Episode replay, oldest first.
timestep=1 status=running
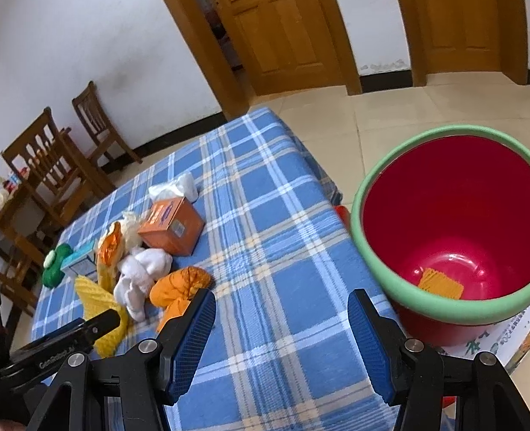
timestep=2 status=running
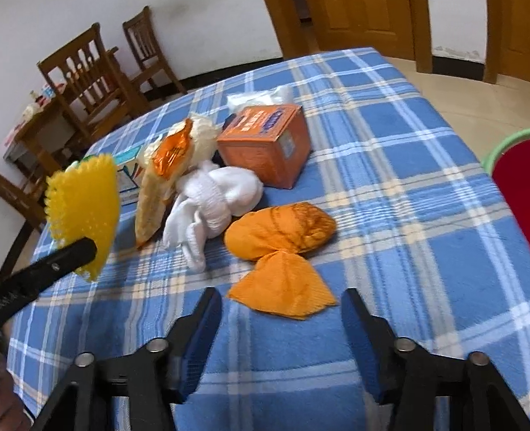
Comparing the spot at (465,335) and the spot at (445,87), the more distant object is the spot at (445,87).
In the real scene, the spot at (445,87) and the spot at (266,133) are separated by 1509 mm, point to point.
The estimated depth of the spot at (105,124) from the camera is 1202 mm.
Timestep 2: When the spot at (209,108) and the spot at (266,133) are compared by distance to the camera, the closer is the spot at (266,133).
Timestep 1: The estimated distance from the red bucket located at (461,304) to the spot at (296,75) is 1996 mm.
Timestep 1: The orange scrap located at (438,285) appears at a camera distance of 352 mm.
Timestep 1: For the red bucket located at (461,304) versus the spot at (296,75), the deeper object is the spot at (296,75).
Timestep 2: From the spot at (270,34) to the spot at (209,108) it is 1590 mm.
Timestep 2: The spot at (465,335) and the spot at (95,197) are 232 mm apart.
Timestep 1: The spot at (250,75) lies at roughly 1952 mm from the camera.
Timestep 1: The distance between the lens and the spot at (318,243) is 209 mm.
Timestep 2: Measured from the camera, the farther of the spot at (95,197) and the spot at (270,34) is the spot at (270,34).
